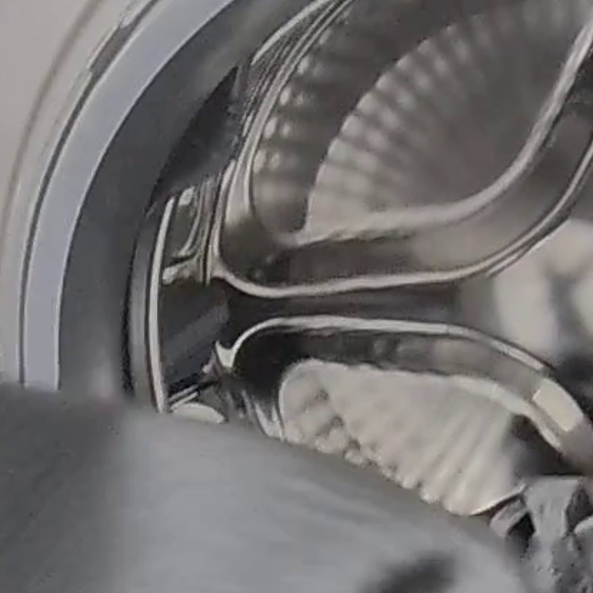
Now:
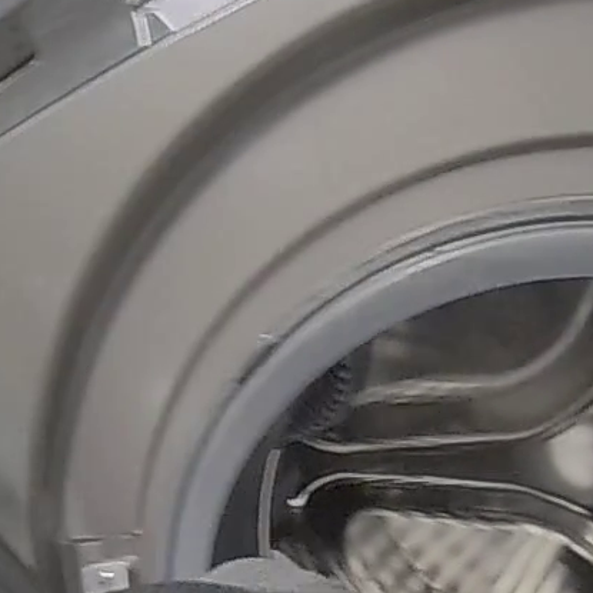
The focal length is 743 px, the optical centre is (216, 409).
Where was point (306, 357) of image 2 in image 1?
[168, 27]
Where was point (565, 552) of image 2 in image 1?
[516, 422]
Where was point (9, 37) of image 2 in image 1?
out of view
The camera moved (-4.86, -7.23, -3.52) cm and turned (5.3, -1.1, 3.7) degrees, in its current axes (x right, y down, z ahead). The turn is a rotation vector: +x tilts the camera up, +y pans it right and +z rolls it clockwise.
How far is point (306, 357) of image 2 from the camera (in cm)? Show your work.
Match in image 1: (168, 27)
Lens distortion: too large to triangulate
Estimated depth ≈ 24.9 cm
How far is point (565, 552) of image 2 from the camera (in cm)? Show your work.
Match in image 1: (516, 422)
Lens distortion: too large to triangulate
Estimated depth ≈ 49.7 cm
